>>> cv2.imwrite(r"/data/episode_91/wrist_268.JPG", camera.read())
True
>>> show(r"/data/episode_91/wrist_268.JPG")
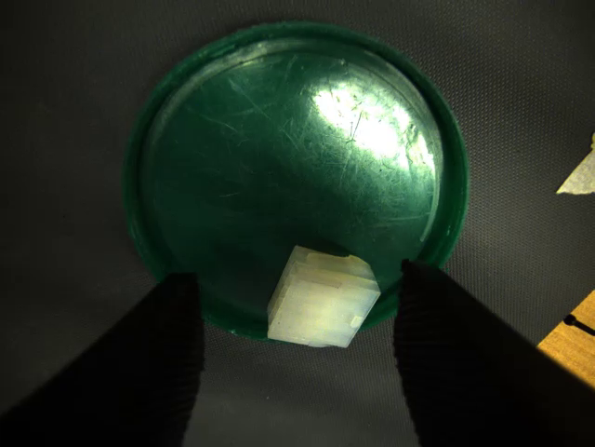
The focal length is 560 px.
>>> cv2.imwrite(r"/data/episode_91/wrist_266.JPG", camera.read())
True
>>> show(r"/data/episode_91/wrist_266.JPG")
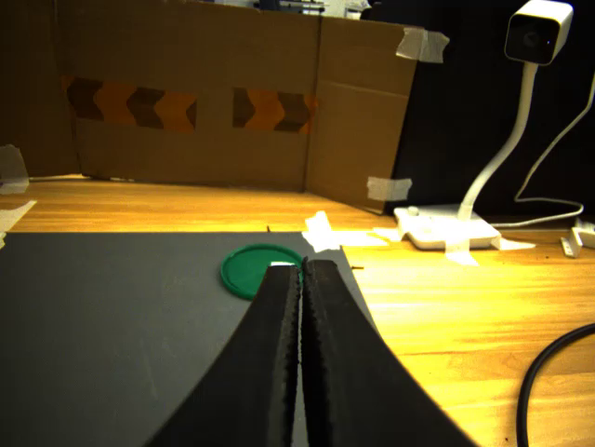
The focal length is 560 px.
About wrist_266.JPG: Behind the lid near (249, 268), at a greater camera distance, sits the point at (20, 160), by 9.8 cm.
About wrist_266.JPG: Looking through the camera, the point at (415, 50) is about 48.0 cm away.
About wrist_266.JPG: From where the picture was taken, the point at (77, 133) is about 56.9 cm away.
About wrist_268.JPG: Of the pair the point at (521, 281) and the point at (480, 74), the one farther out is the point at (521, 281).
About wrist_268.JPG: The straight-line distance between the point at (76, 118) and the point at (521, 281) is 12.9 cm.
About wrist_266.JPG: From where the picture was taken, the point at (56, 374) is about 36.7 cm away.
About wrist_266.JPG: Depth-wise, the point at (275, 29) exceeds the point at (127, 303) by 7.9 cm.
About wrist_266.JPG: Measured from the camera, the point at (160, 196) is 57.5 cm away.
